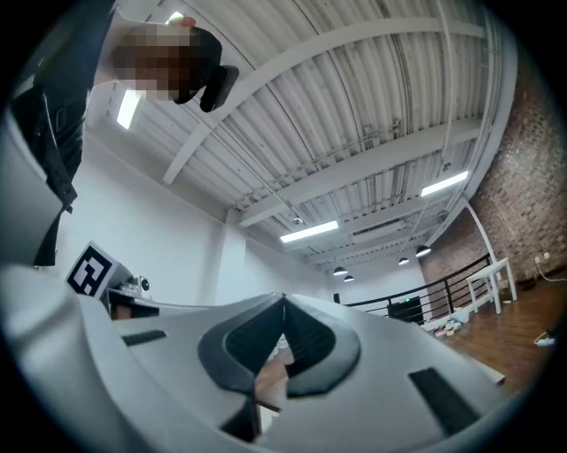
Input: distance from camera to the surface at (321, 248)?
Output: 488.3 cm from the camera.
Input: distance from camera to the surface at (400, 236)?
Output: 379.7 cm from the camera.
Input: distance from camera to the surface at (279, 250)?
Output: 409.3 cm from the camera.
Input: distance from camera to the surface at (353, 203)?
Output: 278.2 cm from the camera.
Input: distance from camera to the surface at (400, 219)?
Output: 295.0 cm from the camera.
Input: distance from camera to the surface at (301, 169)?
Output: 203.3 cm from the camera.
